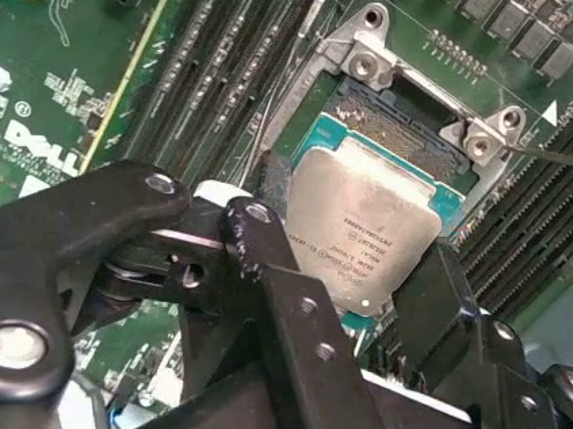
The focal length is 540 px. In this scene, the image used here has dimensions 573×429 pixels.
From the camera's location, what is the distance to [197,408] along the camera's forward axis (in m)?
0.07

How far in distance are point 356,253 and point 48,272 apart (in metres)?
0.09

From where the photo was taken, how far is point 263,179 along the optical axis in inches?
5.45

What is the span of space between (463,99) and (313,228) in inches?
2.91

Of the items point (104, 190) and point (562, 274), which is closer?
point (104, 190)

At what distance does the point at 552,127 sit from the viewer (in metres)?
0.18

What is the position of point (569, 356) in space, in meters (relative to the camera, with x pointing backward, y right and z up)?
(-0.183, 0.102, -0.051)

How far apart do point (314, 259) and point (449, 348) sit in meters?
0.04

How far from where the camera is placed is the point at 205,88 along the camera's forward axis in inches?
7.06

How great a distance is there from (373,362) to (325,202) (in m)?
0.10

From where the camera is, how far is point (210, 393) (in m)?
0.07

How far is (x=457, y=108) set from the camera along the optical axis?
0.17m

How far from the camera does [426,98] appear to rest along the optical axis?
0.18 meters

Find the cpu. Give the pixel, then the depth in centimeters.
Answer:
(367, 233), 14.3 centimeters

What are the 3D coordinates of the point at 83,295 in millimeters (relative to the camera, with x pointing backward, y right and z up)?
(-89, -33, -13)

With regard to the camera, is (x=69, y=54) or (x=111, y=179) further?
(x=69, y=54)

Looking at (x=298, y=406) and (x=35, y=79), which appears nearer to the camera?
(x=298, y=406)

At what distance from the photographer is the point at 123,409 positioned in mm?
235
